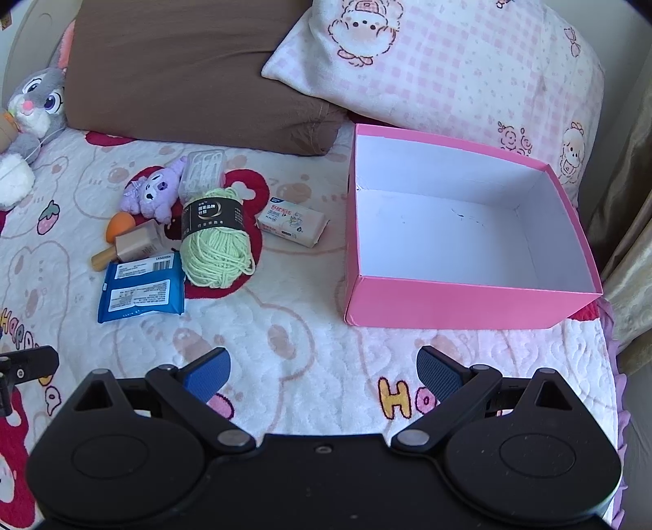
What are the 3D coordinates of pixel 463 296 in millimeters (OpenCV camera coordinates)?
(121, 12, 240)

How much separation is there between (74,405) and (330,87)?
441 millimetres

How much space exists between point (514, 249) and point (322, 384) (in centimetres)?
32.3

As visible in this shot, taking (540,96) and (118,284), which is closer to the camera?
(118,284)

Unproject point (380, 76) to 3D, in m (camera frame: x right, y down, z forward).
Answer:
(0.082, -0.287, 0.349)

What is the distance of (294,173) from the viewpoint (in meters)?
0.416

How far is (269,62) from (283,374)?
0.417 m

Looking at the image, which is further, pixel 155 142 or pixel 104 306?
pixel 155 142

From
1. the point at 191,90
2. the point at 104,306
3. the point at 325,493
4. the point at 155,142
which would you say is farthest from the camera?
the point at 155,142

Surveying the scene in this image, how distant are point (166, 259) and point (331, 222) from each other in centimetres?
20.8

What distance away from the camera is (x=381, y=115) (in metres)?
0.407

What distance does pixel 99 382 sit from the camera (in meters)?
0.070

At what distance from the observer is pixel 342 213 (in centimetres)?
38.9

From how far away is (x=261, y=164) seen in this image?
0.422 metres

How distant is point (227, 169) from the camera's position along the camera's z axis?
0.418 m

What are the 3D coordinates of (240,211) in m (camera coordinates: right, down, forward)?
(-0.093, -0.081, 0.332)

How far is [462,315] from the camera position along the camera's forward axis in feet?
0.906

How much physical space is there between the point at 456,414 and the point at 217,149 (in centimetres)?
45.1

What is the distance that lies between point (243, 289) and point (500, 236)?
0.356m

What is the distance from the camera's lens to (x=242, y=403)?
0.899ft

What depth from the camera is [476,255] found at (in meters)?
0.364

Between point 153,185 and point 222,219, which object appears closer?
point 222,219

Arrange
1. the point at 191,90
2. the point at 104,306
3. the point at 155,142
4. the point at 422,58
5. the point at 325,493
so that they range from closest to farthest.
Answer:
the point at 325,493, the point at 104,306, the point at 422,58, the point at 191,90, the point at 155,142
